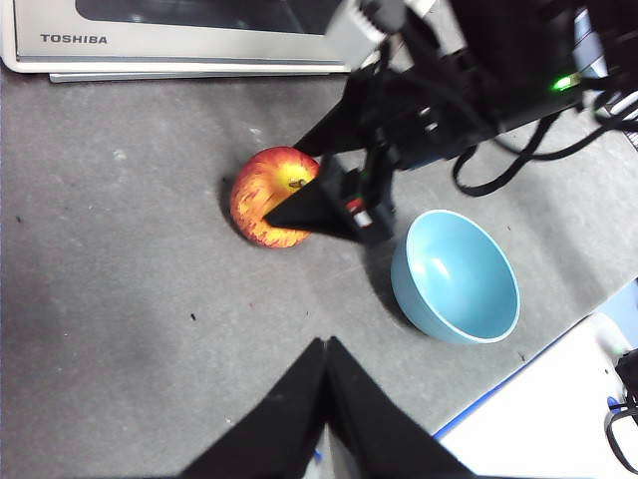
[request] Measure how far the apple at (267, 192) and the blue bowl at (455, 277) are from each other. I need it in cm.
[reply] 21.7 cm
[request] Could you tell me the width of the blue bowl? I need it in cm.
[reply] 11.6 cm
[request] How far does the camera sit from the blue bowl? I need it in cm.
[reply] 44.0 cm
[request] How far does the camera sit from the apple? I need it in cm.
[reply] 32.2 cm
